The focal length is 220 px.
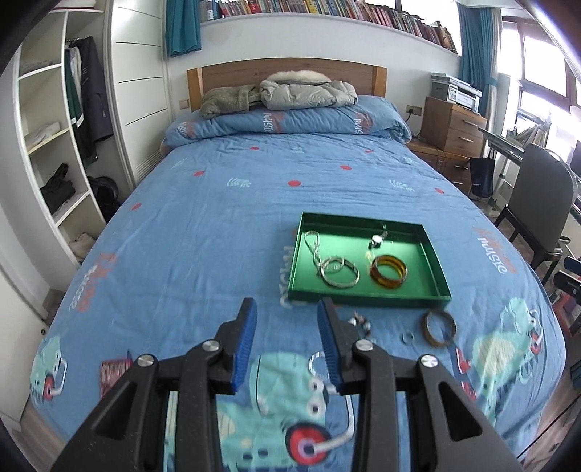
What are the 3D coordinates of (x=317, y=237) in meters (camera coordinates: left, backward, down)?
(-0.066, -0.482, -0.015)

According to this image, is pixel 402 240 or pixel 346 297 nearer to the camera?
pixel 346 297

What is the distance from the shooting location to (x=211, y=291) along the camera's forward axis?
382mm

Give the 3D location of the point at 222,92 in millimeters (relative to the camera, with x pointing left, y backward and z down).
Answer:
(394, -1084, -923)

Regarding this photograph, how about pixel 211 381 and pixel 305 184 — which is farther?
pixel 305 184

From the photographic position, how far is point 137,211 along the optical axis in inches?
24.27

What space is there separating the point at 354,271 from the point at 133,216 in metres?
0.673

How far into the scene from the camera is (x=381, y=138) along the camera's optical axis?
3.958 feet

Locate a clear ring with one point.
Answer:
[317, 363]

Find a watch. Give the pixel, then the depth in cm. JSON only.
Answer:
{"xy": [377, 240], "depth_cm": 45.9}

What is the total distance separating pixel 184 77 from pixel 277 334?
1.961 meters

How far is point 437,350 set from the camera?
27.4cm

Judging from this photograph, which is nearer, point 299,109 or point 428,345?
point 428,345

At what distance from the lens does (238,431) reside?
21.5cm

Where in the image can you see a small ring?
[408, 338]

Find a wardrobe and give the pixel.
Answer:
(54, 145)

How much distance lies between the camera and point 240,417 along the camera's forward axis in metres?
0.231

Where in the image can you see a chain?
[316, 256]

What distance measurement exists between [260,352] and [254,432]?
0.406 feet

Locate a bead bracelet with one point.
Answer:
(361, 322)

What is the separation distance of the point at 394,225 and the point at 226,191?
49.3cm

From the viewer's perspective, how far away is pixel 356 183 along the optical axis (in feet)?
2.278

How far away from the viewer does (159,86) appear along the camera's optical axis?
3.972ft
